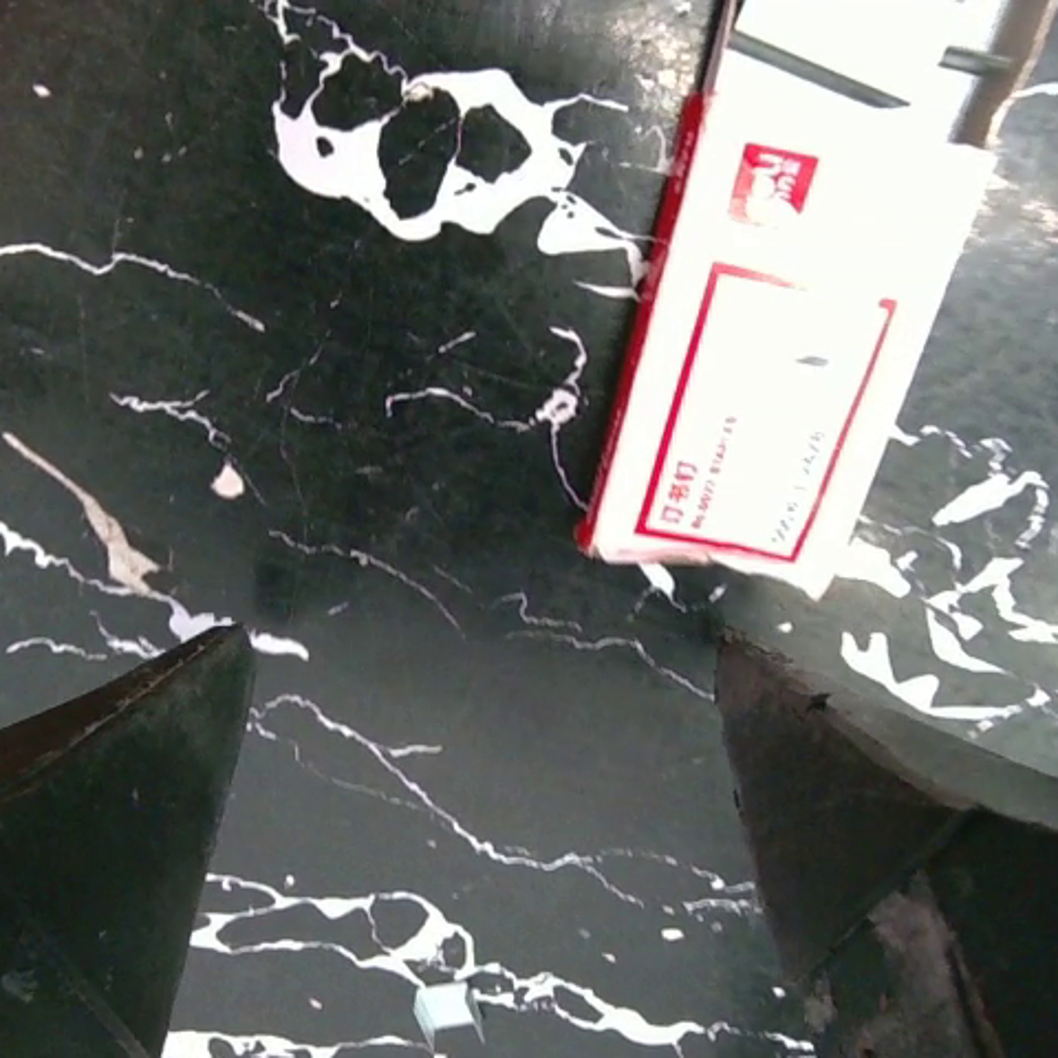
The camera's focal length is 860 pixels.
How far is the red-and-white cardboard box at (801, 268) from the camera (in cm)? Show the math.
Real span ≈ 4.1 cm
Edges: (660, 214), (934, 320)
Apparent span = √((934 − 660)² + (320 − 214)²) = 294 px
Distance from the camera = focal length × real span / apparent span = 860 × 4.1 / 294 = 12.0 cm
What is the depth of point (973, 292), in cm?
12.8
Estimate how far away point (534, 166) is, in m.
0.124
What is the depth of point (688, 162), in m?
0.114
